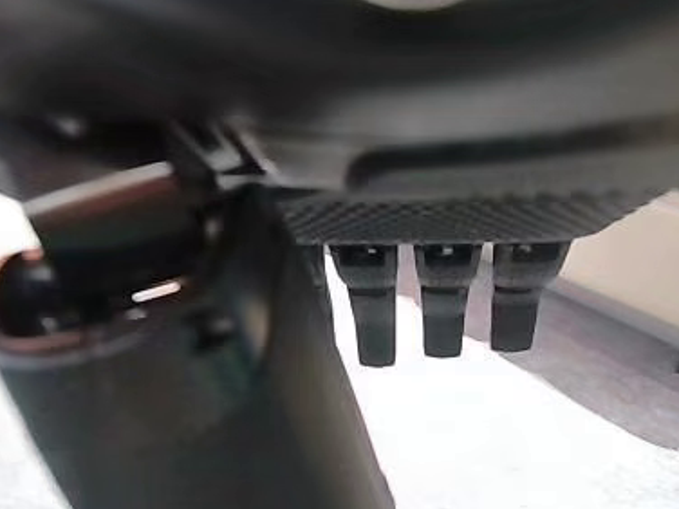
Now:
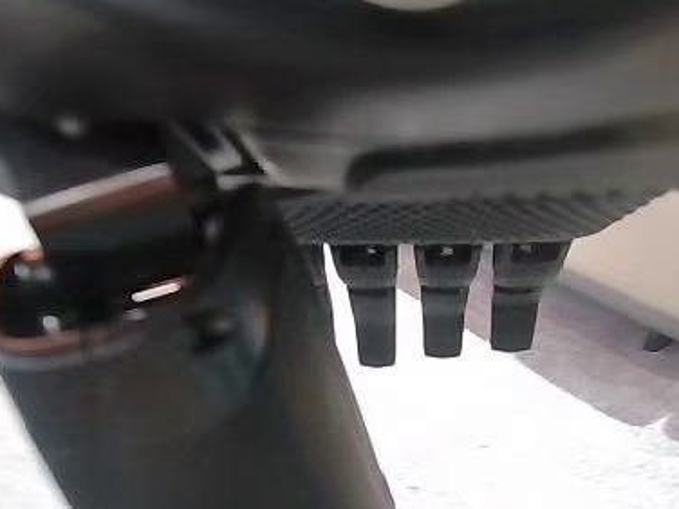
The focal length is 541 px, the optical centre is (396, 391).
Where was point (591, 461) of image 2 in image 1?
[623, 484]
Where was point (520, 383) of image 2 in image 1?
[545, 402]
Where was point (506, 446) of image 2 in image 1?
[536, 469]
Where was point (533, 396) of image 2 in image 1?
[562, 418]
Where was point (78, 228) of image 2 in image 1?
on the gripper
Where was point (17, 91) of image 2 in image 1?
on the gripper
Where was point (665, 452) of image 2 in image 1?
out of view
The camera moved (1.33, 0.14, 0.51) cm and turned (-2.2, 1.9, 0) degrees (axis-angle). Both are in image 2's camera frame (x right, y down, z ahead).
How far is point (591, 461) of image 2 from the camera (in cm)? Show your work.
Same point in image 1: (623, 484)
Lens distortion: small
Corrected for the turn = (623, 484) rotated by (2.2, -1.9, 0) degrees = (601, 462)
Disparity in x = 601 − 591 = 10 px
Pixels from centre = 601 − 396 = 205 px
Depth = (focal length × move right − pixels from centre × move ahead) / disparity = (541 × 1.33 − 205 × 0.51) / 10 = (719.53 − 104.55) / 10 = 614.98 / 10 = 61.5 cm
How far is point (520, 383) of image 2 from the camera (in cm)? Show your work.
Same point in image 1: (545, 402)
Lens distortion: small
Corrected for the turn = (545, 402) rotated by (2.2, -1.9, 0) degrees = (526, 381)
Disparity in x = 526 − 520 = 6 px, too small to triangulate
Estimated depth ≈ 71.1 cm
